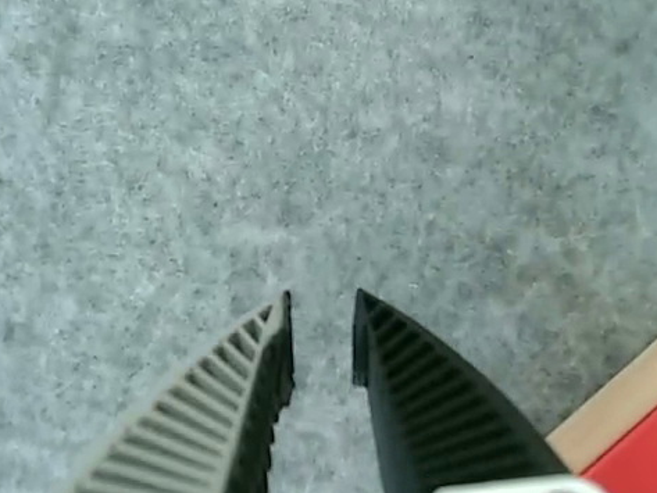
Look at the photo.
Depth estimate for the spot at pixel (x=568, y=279), please. Report lengths in cm.
Answer:
17.9
does the spot at pixel (x=246, y=436) sit closer to the lens than the spot at pixel (x=464, y=332) does
Answer:
yes
how far is the spot at pixel (x=464, y=332) from the spot at pixel (x=246, y=436) in real life
Report lengths in cm.
Answer:
9.8
